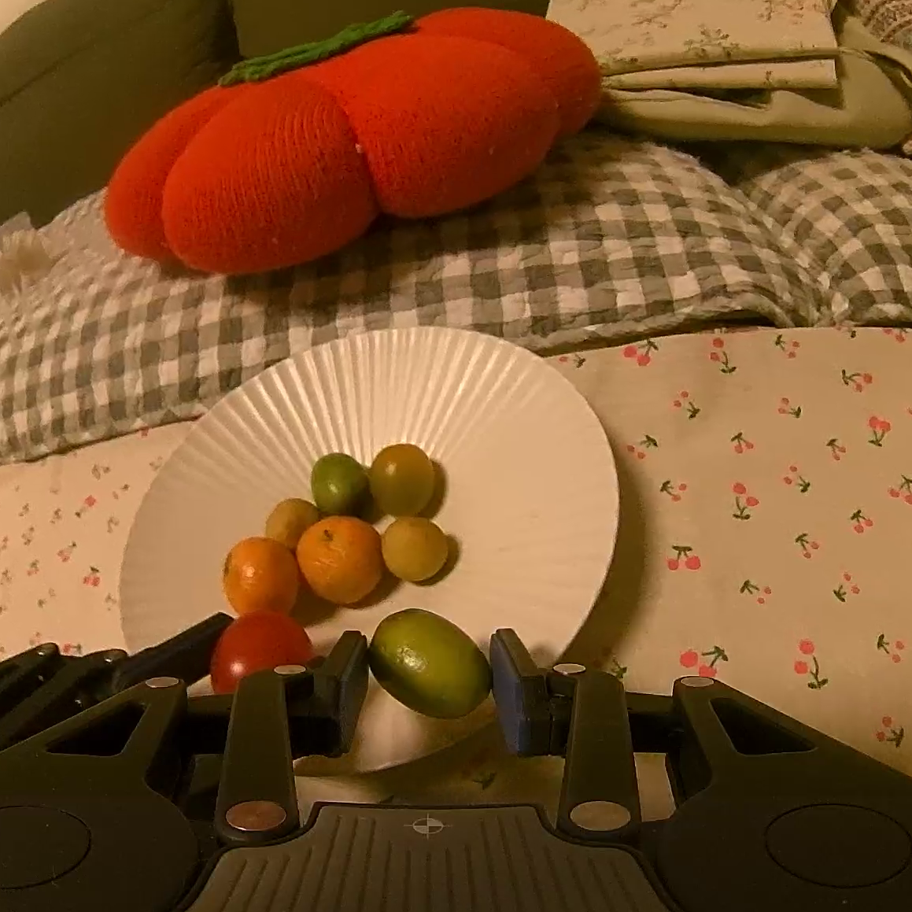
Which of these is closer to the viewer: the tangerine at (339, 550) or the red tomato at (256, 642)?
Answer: red tomato
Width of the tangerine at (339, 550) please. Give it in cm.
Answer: 3.3
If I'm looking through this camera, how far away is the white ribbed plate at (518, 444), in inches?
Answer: 9.7
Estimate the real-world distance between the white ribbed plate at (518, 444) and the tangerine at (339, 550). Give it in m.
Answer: 0.086
